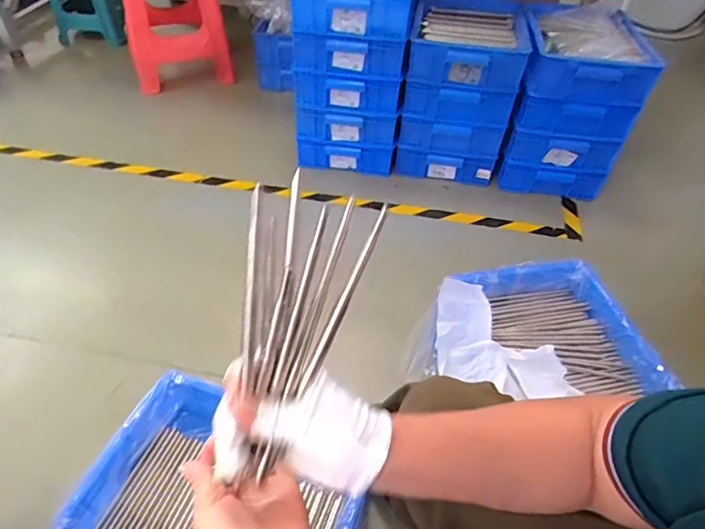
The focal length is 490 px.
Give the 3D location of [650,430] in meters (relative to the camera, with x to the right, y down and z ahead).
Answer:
(0.209, 0.117, 0.342)

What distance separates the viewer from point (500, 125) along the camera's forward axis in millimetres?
1342

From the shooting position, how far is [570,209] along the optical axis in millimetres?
1475

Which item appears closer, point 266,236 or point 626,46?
point 266,236

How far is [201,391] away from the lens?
872 mm

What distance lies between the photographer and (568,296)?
38.50 inches

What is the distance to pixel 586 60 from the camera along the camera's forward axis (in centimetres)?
121.9

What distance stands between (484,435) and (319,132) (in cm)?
114.0

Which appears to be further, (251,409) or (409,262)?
(409,262)

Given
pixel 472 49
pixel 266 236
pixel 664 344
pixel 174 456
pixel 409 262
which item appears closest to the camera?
pixel 266 236

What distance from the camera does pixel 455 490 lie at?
380 mm

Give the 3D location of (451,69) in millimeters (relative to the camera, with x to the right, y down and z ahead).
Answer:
(244, -479, 1200)

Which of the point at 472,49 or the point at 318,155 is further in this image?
the point at 318,155

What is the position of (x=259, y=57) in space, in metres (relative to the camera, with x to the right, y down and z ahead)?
(-0.319, -0.713, 1.683)

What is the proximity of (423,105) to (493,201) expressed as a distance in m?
0.374

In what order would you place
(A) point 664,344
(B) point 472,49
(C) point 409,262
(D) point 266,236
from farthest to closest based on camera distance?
(C) point 409,262
(A) point 664,344
(B) point 472,49
(D) point 266,236

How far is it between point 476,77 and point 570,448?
1037 millimetres

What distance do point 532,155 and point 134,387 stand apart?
1174 millimetres

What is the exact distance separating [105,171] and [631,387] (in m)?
1.411

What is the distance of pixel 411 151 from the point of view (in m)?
1.403

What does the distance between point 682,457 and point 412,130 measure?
1.145 metres

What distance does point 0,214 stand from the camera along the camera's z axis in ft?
4.677

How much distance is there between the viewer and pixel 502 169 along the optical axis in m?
1.419
